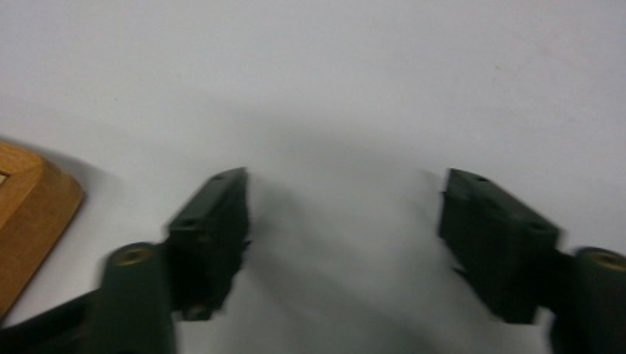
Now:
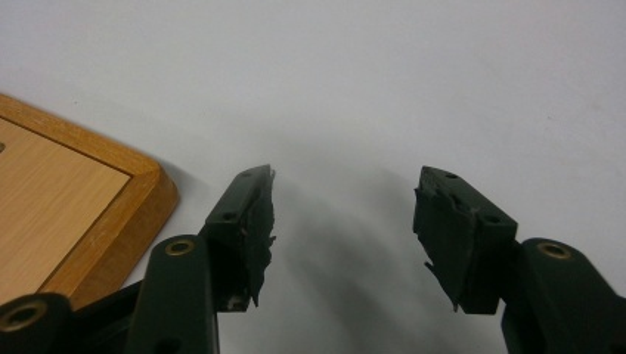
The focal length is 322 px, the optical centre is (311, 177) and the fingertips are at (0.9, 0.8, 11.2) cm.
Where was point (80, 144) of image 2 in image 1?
out of view
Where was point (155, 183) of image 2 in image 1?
[37, 181]
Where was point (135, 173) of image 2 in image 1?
[11, 172]
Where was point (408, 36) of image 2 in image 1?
out of view
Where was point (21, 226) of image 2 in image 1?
out of view
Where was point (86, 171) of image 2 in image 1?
out of view
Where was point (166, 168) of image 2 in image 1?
[61, 164]
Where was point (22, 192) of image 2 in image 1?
out of view
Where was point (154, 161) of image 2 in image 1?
[37, 156]
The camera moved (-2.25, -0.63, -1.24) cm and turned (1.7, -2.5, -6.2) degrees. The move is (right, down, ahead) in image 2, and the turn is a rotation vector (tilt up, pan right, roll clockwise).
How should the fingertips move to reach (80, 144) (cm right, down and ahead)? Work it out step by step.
In image 1: out of view, so can't triangulate
Depth by eye ≈ 13.7 cm
Right of the camera ≈ -10.0 cm
Down from the camera ≈ -1.4 cm
From the fingertips = (right, down, depth) − fingertips = (-10.0, -1.4, 13.7) − (0.9, 0.8, 11.2) = (-10.9, -2.2, 2.5) cm
Between the fingers? no
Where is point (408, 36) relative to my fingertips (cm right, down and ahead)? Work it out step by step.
In image 1: out of view, so can't triangulate
Depth by eye ≈ 18.3 cm
Right of the camera = (x − centre x) × depth / focal length = (408 − 311) × 18.3 / 322 = 5.5 cm
Down from the camera = (y − centre y) × depth / focal length = (36 − 177) × 18.3 / 322 = -8.0 cm
From the fingertips = (right, down, depth) − fingertips = (5.5, -8.0, 18.3) − (0.9, 0.8, 11.2) = (4.6, -8.8, 7.1) cm
Between the fingers? no
